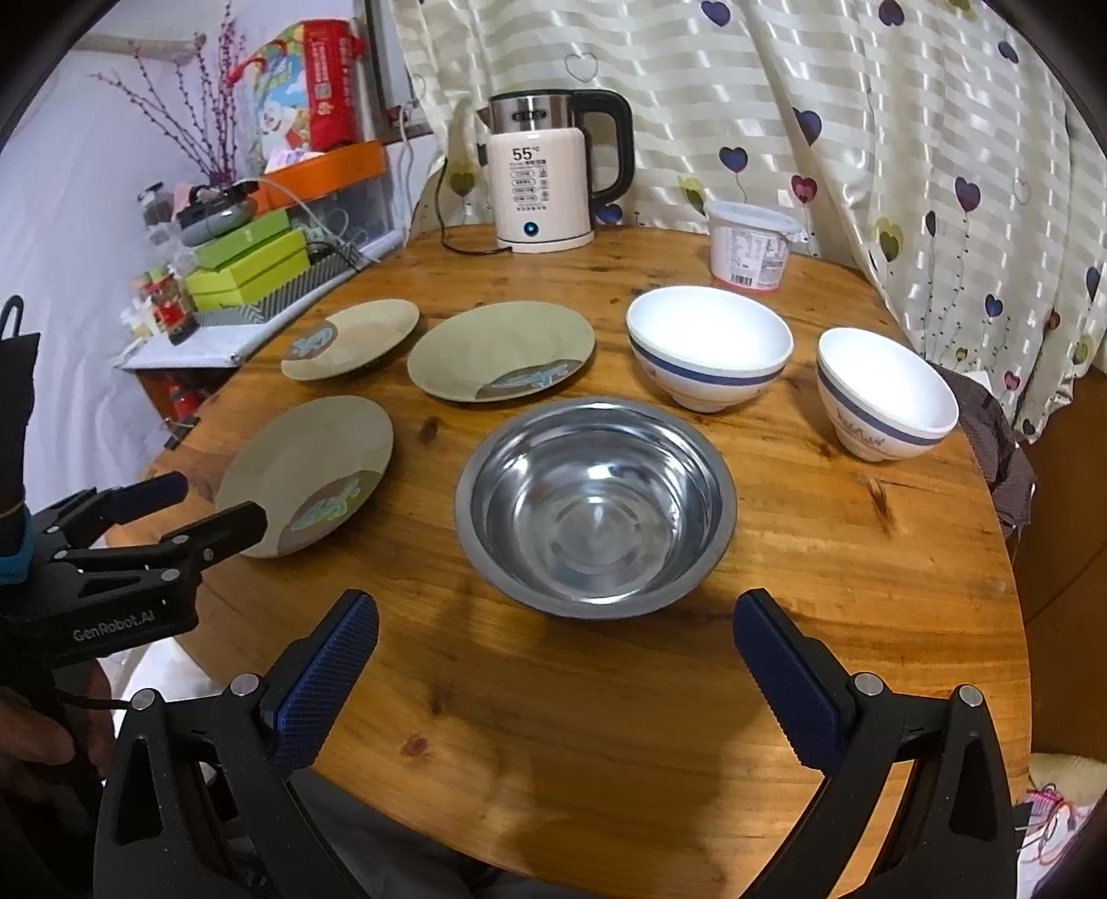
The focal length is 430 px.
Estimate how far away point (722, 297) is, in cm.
28.2
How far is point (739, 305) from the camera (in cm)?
27.7
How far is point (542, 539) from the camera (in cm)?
21.5
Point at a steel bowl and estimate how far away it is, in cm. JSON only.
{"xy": [596, 505], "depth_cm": 23.1}
